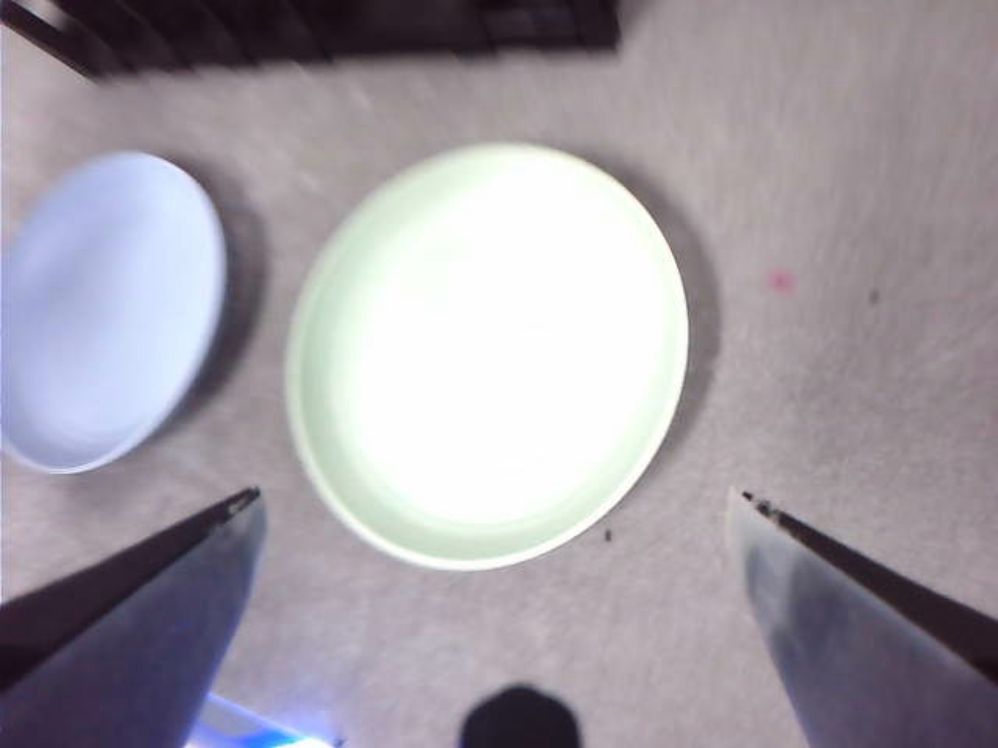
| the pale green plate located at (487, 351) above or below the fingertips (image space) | above |
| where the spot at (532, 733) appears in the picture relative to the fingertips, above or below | below |
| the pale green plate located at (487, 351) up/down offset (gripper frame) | 4 cm down |
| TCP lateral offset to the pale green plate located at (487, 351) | 1 cm to the left |
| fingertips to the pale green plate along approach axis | 21 cm |
